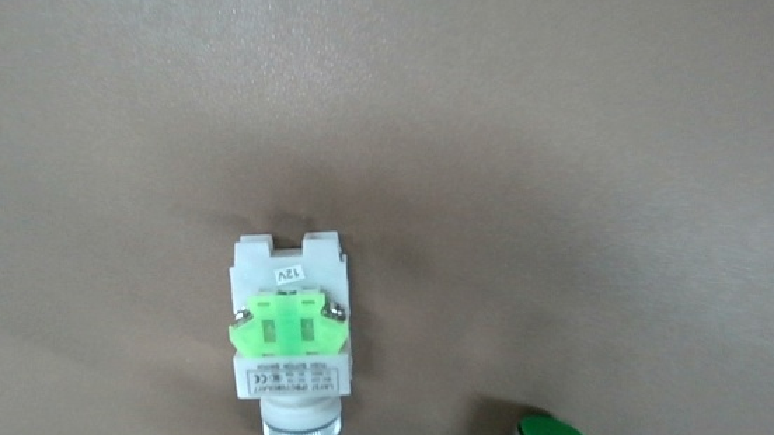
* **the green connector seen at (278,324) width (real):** 20 mm
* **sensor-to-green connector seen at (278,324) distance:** 173 mm
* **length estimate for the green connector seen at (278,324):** 37 mm
